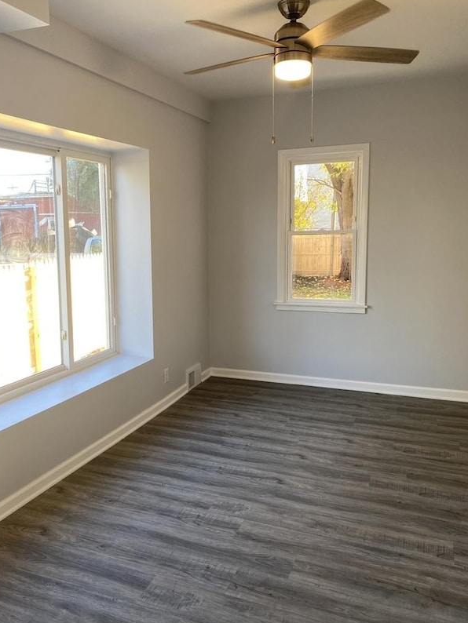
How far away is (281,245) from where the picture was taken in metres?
4.88

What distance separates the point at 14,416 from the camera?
113 inches

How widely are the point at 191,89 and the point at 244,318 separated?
2.17 m

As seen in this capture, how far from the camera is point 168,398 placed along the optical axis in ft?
14.5

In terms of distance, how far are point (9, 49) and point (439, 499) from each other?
3379 millimetres

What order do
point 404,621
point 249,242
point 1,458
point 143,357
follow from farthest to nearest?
point 249,242, point 143,357, point 1,458, point 404,621

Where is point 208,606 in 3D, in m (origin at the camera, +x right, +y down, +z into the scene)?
(-0.10, 1.22, 2.08)

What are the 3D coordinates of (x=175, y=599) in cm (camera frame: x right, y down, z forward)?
(-25, 121, 212)

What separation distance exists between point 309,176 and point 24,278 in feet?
9.06

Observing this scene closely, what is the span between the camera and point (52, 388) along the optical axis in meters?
3.36

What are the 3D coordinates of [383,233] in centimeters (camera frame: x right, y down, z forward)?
(133, -69, 454)

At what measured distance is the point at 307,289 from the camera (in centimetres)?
491

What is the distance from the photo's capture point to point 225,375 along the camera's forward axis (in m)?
5.25

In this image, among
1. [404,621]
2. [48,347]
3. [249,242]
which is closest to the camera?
[404,621]

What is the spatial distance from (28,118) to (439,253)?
335 centimetres

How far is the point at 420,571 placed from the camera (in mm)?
2299

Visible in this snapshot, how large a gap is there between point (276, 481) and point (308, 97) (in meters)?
3.36

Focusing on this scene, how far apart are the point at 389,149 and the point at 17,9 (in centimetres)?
322

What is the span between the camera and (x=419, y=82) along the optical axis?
4.27 metres

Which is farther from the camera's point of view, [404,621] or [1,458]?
[1,458]

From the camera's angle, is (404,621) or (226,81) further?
(226,81)

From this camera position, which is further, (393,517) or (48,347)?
(48,347)

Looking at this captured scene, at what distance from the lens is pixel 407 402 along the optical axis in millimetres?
4454
